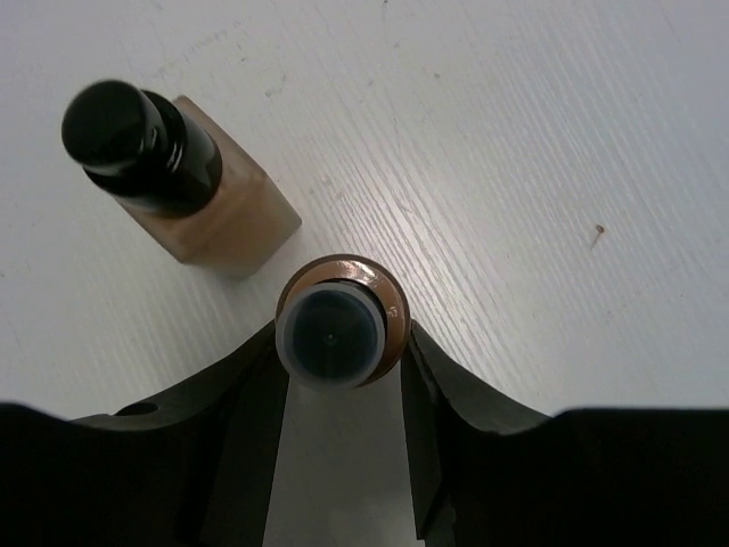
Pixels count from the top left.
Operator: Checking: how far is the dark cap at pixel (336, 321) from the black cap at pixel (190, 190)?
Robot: Approximately 1.7 inches
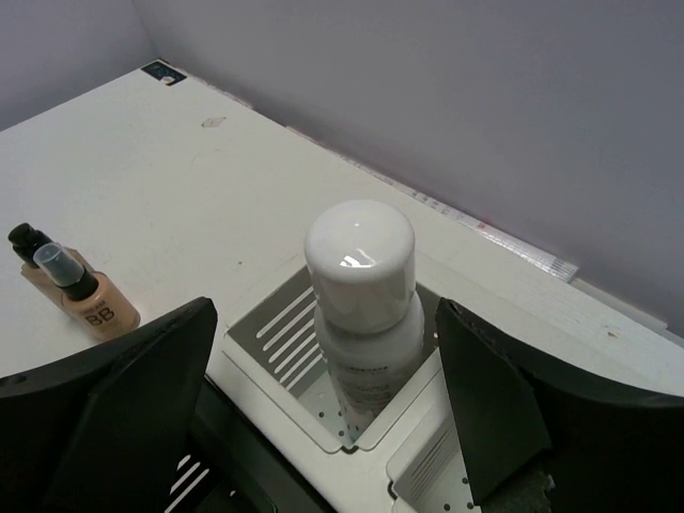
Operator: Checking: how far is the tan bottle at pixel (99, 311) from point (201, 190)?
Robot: Approximately 7.5 inches
